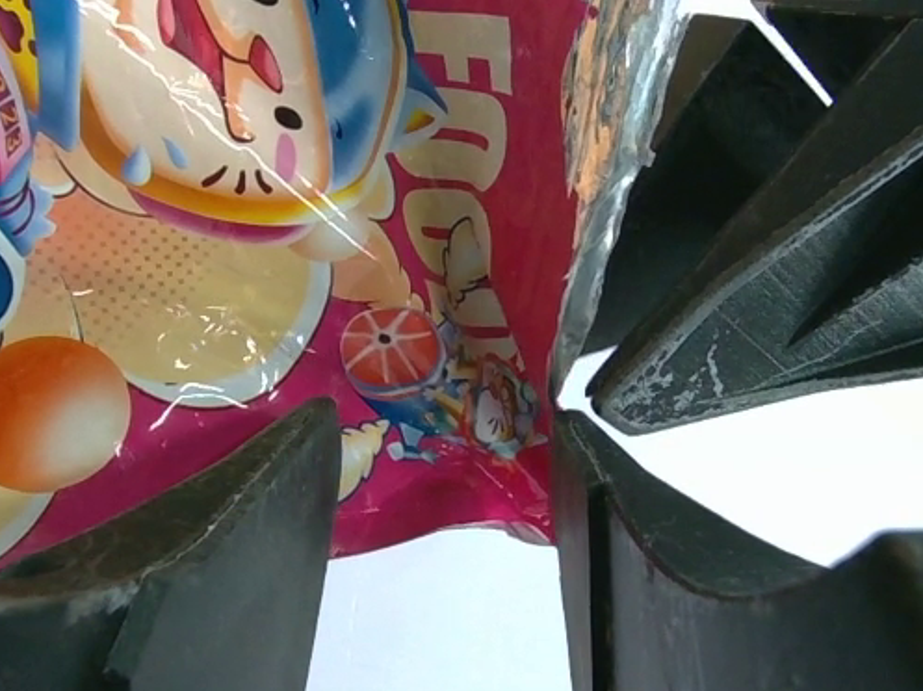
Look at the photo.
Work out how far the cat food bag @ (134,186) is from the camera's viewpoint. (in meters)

0.137 metres.

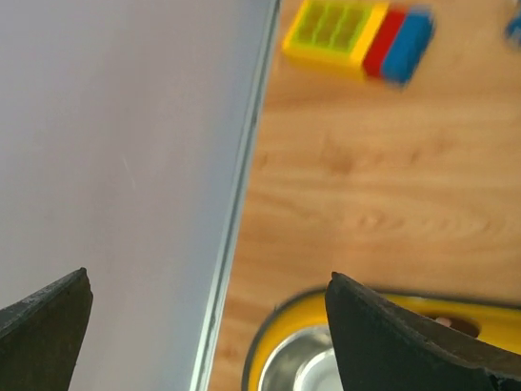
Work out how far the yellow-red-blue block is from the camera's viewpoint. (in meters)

0.410 metres.

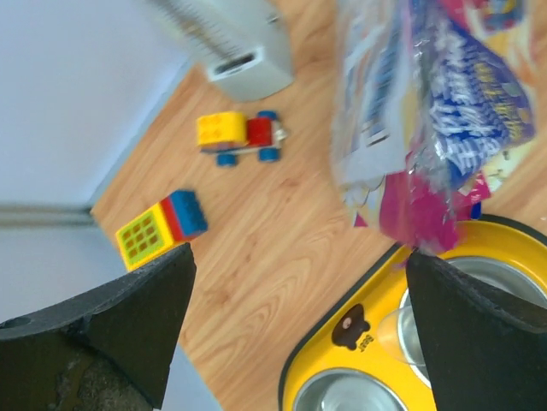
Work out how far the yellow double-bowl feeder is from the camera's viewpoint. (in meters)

0.389 metres.

